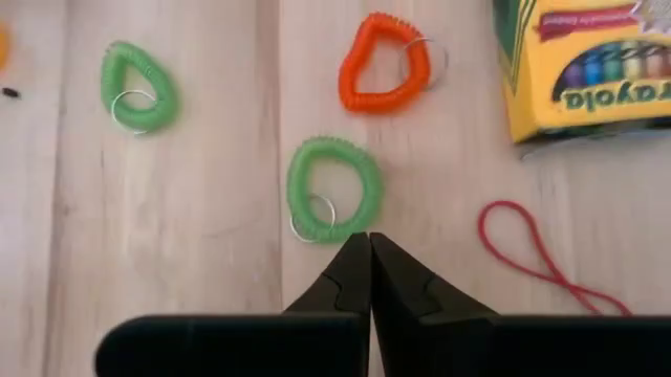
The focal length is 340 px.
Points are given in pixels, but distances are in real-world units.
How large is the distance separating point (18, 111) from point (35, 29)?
5.3 centimetres

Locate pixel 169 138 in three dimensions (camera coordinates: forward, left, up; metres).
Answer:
(0.188, 0.094, 0.030)

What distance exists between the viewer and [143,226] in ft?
0.604

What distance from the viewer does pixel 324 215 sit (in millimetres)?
169

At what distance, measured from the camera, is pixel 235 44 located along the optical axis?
7.44 inches

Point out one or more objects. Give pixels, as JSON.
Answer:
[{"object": "orange loop band", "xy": [383, 76]}, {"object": "thin red rubber band", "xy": [532, 254]}, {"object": "green loop band", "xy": [336, 189]}]

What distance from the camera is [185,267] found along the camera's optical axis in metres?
0.178

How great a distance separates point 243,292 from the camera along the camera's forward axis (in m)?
0.172

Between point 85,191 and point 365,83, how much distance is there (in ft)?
0.553

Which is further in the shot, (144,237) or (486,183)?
(144,237)

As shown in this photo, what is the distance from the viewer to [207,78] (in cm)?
18.9

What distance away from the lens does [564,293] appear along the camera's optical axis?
151 mm

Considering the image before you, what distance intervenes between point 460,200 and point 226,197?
11.8 centimetres

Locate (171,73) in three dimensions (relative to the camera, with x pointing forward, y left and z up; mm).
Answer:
(193, 95, 67)

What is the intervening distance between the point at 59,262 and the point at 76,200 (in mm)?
36

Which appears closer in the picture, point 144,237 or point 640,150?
point 640,150

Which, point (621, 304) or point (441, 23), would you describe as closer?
point (621, 304)

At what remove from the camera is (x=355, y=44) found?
0.174m
